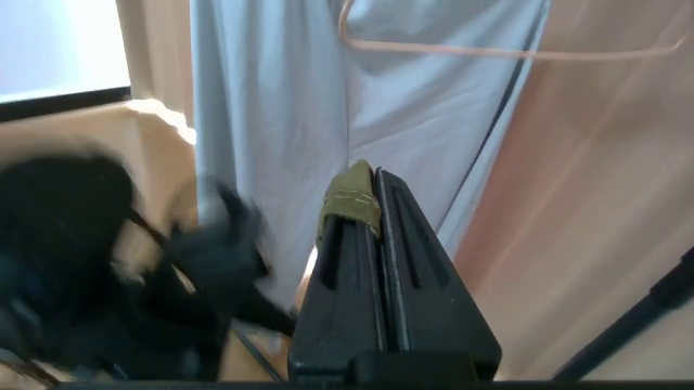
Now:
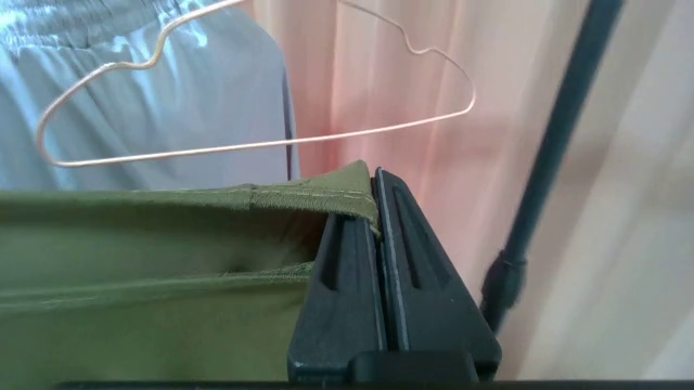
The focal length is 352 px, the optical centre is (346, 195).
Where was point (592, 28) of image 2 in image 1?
out of view
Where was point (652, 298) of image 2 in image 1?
out of view
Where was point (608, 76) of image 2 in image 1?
out of view
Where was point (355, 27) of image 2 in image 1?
out of view
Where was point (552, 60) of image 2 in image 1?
out of view
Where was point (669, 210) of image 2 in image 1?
out of view
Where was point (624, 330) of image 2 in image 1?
out of view
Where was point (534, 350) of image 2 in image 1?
[637, 364]
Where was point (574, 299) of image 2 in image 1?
out of view
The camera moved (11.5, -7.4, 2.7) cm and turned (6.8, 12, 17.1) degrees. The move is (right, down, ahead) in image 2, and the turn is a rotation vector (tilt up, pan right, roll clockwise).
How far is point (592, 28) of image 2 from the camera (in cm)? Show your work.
In image 1: out of view, so can't triangulate
Depth by eye ≈ 22.4 cm
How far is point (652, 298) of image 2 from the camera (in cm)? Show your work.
In image 1: out of view, so can't triangulate
Depth by eye ≈ 62.5 cm
